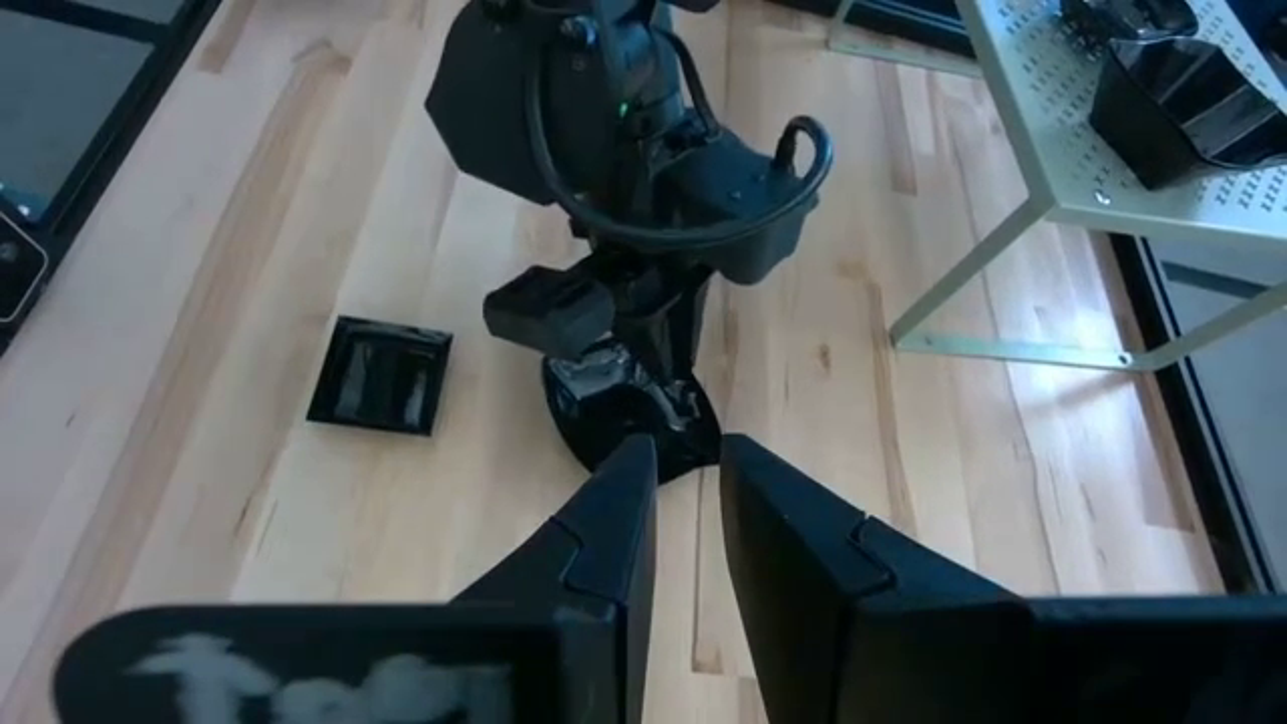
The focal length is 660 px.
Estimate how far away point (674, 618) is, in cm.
33.7
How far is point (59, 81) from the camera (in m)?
0.399
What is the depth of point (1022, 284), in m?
0.506
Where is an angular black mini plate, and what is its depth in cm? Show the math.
Location: (377, 391)
Endpoints: (323, 368), (440, 386)
Span in pixels = √((440 - 323)² + (386 - 368)²) = 118 px
True span ≈ 6.1 cm
Distance from the camera = focal length × true span / span in pixels = 660 × 6.1 / 118 = 34.1 cm
